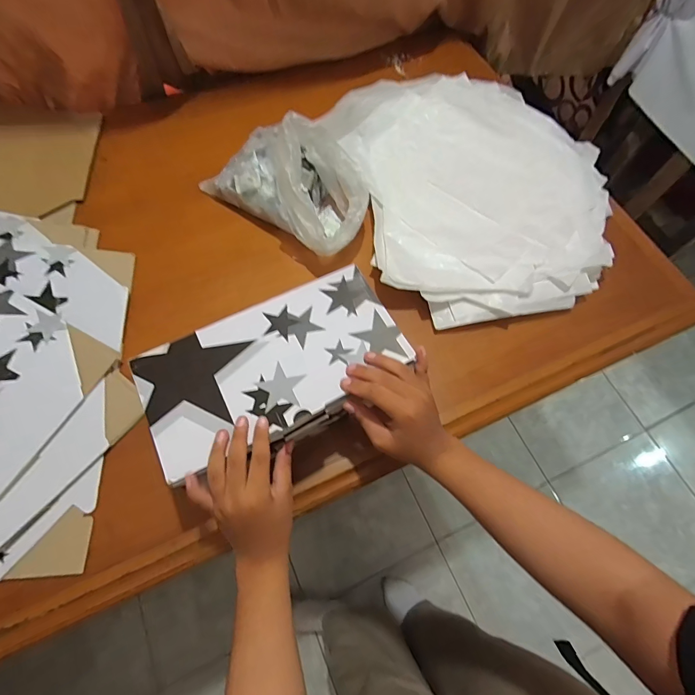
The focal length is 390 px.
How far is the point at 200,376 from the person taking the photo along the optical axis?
1.366ft

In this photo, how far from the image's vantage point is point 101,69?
678 mm

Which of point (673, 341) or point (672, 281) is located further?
point (673, 341)

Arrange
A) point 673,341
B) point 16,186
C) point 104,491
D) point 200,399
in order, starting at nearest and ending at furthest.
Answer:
point 200,399 < point 104,491 < point 16,186 < point 673,341

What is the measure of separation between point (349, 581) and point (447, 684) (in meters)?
0.52

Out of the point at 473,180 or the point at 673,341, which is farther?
the point at 673,341

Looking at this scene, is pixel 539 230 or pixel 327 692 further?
pixel 327 692

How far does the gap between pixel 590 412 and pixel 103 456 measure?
1.36m

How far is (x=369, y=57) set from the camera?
0.80 m

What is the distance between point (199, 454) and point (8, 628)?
282 millimetres

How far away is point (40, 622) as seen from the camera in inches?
16.08

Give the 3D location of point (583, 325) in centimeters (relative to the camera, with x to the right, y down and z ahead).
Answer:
(34.1, -3.1, 56.1)

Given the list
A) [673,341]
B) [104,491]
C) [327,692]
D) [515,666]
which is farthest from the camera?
[673,341]

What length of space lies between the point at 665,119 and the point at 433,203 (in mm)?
633

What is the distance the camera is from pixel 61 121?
69.5 centimetres

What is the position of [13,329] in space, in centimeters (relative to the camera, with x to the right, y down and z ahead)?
(-41.6, -2.2, 48.4)

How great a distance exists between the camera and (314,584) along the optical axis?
1085 mm

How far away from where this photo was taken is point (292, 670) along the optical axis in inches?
12.64

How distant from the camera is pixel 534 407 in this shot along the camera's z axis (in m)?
1.29

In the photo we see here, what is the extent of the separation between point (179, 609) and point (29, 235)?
3.203ft

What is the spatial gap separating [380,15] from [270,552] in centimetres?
88.0

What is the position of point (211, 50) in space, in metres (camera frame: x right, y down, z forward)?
(-0.251, -0.550, 0.719)

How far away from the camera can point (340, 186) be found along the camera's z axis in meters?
0.59
